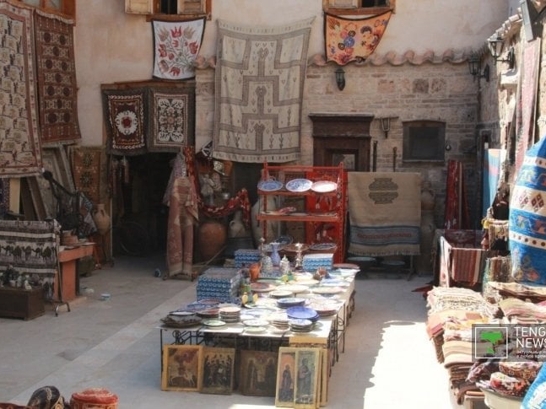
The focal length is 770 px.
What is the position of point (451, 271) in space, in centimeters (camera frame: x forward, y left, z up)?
(1004, -233, -88)

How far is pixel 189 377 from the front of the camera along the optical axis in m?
7.46

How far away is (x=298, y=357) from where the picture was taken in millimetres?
7172

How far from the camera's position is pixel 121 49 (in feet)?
48.9

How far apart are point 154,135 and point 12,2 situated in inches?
138

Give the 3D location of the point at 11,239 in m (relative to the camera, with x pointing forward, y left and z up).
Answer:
(10.93, 3.74, -0.51)

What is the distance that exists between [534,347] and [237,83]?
29.2 ft

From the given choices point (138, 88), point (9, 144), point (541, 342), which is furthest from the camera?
point (138, 88)

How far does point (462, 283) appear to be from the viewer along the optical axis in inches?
400

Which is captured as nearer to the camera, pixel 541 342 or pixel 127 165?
pixel 541 342

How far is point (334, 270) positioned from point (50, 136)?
6198 millimetres

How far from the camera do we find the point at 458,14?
45.3 feet

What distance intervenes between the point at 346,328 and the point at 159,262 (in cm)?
643

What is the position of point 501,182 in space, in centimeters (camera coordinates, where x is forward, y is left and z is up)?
(1031, -305, 29)

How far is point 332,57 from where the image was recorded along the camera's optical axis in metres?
14.0

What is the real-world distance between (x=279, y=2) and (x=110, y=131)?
408 centimetres

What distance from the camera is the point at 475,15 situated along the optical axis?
541 inches

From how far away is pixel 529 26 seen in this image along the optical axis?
27.8 ft

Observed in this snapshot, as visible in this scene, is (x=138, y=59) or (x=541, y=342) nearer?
(x=541, y=342)

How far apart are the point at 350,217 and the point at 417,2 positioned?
4.11m

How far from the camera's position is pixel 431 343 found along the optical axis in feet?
29.8

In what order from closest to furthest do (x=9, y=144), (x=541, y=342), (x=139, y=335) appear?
1. (x=541, y=342)
2. (x=139, y=335)
3. (x=9, y=144)

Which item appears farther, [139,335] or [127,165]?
[127,165]
